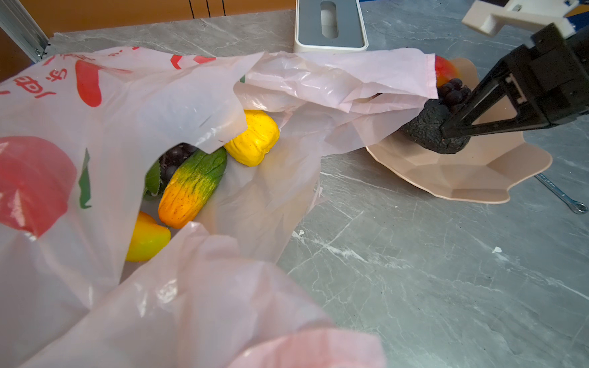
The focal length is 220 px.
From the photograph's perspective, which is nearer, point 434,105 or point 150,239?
point 150,239

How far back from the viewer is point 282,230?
0.943ft

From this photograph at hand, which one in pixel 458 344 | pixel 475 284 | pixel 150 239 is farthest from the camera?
pixel 475 284

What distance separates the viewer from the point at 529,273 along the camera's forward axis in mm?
294

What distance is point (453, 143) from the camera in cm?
28.5

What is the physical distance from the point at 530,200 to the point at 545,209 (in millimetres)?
20

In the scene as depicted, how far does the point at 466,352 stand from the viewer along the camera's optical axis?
24.9 cm

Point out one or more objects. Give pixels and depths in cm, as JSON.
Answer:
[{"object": "plate", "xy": [467, 174], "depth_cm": 33.6}, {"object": "yellow fruit", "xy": [254, 138], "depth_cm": 28.1}, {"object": "green-orange fruit", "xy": [189, 192], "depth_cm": 24.9}, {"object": "lime-yellow fruit", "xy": [146, 238], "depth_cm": 21.2}]

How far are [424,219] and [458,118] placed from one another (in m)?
0.12

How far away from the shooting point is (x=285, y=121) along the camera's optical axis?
322mm

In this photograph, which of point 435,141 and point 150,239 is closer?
point 150,239

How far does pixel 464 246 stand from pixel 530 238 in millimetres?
93

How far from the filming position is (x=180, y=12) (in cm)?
49.7

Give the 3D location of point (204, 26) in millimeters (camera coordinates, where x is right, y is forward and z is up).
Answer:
(-199, 482, 324)

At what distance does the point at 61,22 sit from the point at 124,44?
159 mm

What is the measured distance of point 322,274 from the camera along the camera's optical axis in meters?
0.27

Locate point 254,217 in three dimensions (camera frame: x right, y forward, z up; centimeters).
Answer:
(-5.4, 29.0, -4.1)

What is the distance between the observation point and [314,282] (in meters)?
0.26
